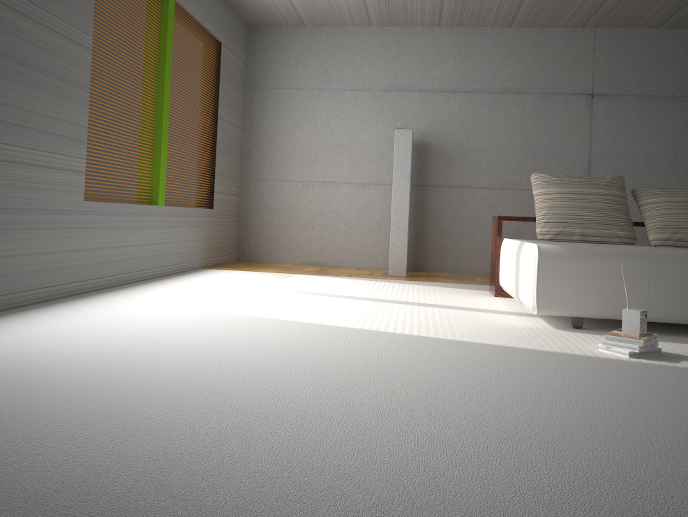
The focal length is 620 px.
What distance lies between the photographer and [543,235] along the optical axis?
16.8 feet

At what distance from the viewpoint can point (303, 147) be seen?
8.03 meters

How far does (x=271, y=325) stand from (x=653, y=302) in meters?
2.32

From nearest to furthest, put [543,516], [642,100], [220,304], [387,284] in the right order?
[543,516] < [220,304] < [387,284] < [642,100]

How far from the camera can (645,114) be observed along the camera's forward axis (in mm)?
7509

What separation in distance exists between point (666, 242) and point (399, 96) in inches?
157

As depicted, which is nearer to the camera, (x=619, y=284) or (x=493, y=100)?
(x=619, y=284)

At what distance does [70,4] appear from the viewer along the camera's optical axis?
396 centimetres

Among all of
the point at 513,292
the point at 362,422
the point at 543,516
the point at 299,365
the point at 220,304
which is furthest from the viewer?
the point at 513,292

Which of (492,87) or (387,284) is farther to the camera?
(492,87)

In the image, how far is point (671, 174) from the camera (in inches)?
296

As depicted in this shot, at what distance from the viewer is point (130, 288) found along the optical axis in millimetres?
4892

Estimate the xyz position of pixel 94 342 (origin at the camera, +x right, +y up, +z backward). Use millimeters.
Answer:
(-1156, -387, -2892)

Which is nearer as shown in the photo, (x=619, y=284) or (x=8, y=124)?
(x=8, y=124)

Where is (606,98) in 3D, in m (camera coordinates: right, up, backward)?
(3.25, 1.98, -7.55)

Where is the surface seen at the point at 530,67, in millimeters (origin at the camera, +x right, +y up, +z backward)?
(2356, 2403, -7627)

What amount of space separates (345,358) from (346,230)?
5.27 m

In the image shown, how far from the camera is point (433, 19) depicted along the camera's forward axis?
746 centimetres

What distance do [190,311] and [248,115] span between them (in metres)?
4.74

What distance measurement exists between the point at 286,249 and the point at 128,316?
4.55 meters

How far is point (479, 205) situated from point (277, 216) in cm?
262

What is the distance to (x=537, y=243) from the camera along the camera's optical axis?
4245 mm

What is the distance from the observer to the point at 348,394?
7.42 ft
